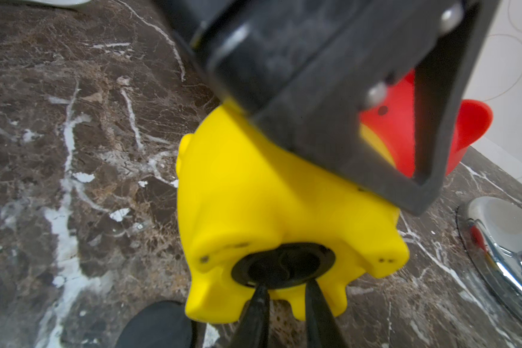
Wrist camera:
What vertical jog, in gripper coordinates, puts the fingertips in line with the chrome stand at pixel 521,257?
Down 65mm
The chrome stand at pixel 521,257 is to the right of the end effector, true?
Yes
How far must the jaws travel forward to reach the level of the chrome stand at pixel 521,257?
Around 84mm
